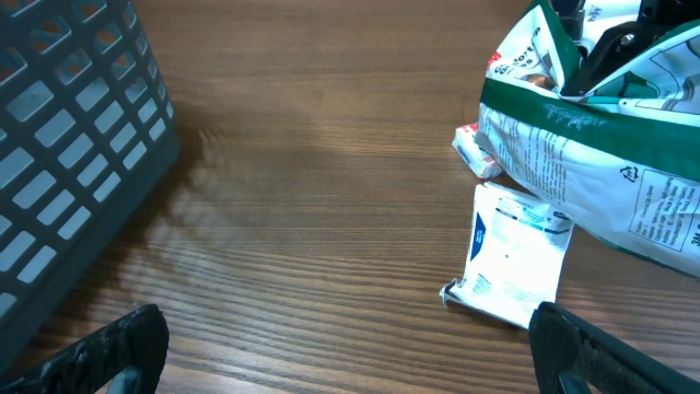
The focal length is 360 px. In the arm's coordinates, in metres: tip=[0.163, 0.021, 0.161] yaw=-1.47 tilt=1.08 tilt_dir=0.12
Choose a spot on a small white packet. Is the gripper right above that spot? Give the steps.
Small white packet: pixel (509, 257)
Where the gripper would land: below the image
Error right in the image: about 0.115 m
Error up in the image: about 0.093 m
Image right, in the arm's axes = (cos(yaw), sin(yaw)) = (cos(-1.47), sin(-1.47)) = (0.101, -0.995)
Image up, in the arm's axes = (-sin(yaw), cos(yaw)) = (0.995, 0.101)
Move = error right * image right + error up * image up = 0.115 * (0.101, -0.995) + 0.093 * (0.995, 0.101) = (0.104, -0.105) m
Target = tip + move = (0.163, 0.021) + (0.104, -0.105) = (0.267, -0.084) m
Length of the move = sqrt(0.104^2 + (-0.105)^2) = 0.148 m
Lined up (within 0.02 m)? 0.148 >= 0.02, so no
